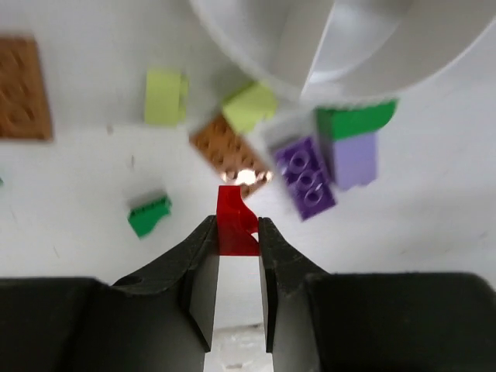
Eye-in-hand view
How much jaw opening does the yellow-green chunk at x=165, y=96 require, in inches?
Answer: 1
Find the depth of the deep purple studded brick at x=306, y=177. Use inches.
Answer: 9
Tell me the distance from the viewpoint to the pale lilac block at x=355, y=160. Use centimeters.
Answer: 22
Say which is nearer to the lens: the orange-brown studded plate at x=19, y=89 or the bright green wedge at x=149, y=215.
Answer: orange-brown studded plate
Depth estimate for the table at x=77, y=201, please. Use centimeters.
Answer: 23
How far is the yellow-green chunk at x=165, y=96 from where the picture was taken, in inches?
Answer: 7
